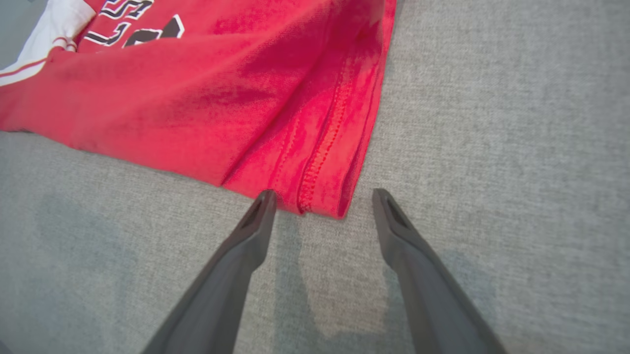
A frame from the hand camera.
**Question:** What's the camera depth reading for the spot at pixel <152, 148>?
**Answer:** about 13.5 centimeters

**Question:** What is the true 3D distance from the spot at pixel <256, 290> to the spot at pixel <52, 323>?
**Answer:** about 17.0 centimeters

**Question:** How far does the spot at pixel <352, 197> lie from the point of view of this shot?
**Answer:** about 10.8 centimeters

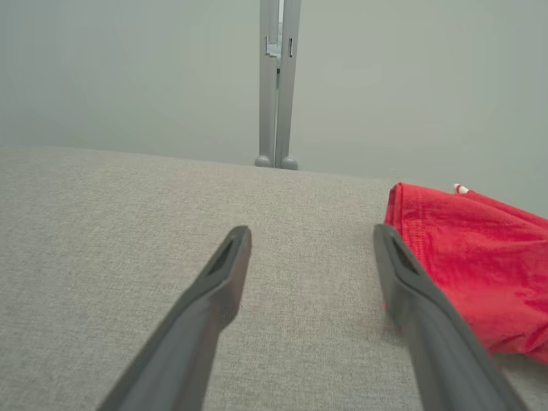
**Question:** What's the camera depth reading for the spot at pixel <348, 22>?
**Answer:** about 60.6 centimeters

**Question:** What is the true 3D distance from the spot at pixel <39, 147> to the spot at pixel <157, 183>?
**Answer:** about 24.2 centimeters

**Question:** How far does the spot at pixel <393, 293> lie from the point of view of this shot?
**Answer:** about 8.1 centimeters

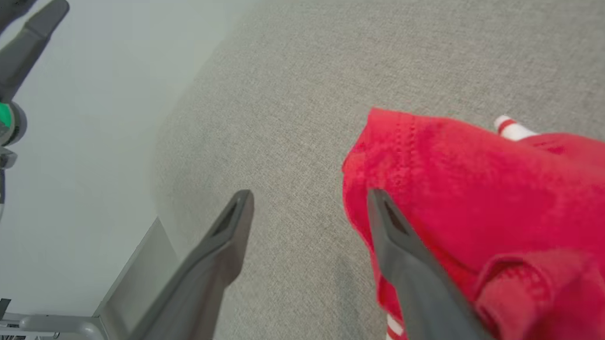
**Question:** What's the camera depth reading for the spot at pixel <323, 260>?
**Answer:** about 18.5 centimeters

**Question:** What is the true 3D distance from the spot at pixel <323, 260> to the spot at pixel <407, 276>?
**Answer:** about 11.6 centimeters

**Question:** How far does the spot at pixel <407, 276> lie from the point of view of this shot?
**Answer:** about 7.4 centimeters

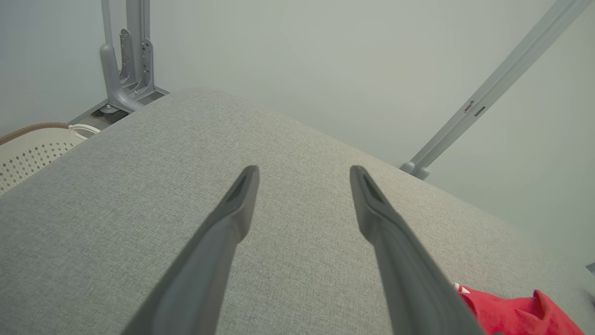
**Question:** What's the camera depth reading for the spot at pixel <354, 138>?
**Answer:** about 78.4 centimeters

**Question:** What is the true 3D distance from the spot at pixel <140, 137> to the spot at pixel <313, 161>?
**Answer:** about 25.3 centimeters

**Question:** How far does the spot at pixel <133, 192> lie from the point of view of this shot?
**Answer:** about 24.1 centimeters

